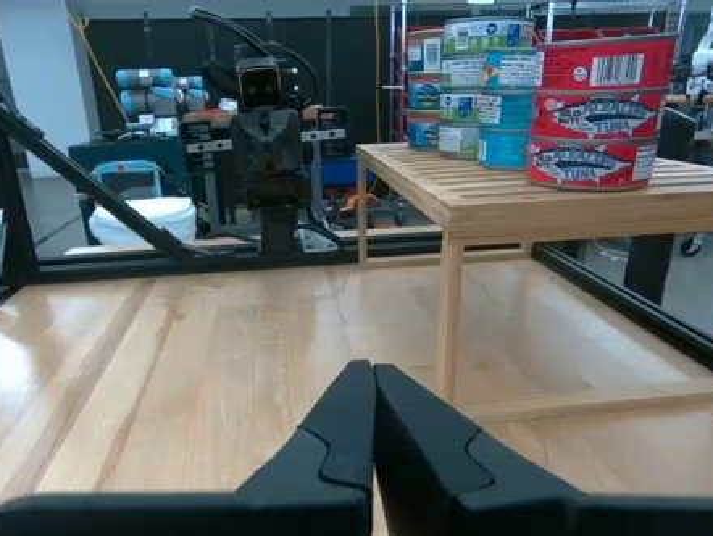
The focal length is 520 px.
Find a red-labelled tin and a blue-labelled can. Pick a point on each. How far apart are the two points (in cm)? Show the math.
Red-labelled tin: pixel (602, 63), depth ≈ 32.2 cm
Blue-labelled can: pixel (502, 144), depth ≈ 44.2 cm
Gap across the image ≈ 2.8 cm
Depth gap = 44.2 - 32.2 = 12.0 cm
Distance = √(gap across the image² + depth gap²) = √(2.8² + 12.0²) = 12.3 cm
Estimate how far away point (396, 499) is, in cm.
8.3
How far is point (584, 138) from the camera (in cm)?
34.2
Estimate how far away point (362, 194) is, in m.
0.697
